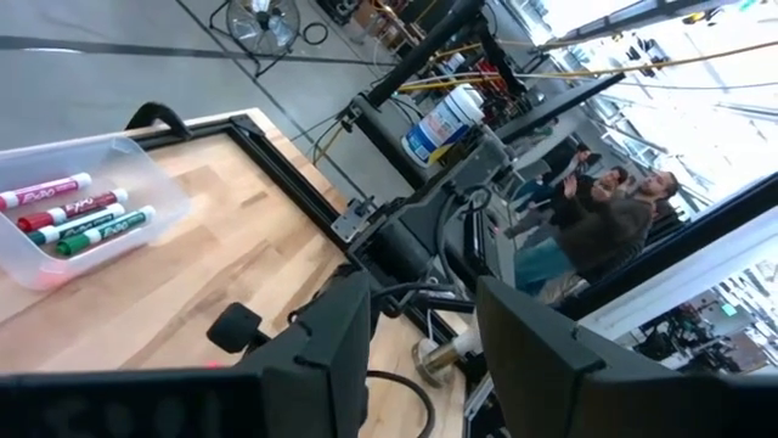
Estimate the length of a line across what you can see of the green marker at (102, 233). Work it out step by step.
Real size: about 12.0 cm
Endpoints: (57, 251), (155, 212)
Size in the image = sqrt((155 - 57)^2 + (251 - 212)^2) = 105 px
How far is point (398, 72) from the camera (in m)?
1.099
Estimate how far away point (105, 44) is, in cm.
201.2
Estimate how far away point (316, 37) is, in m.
4.477
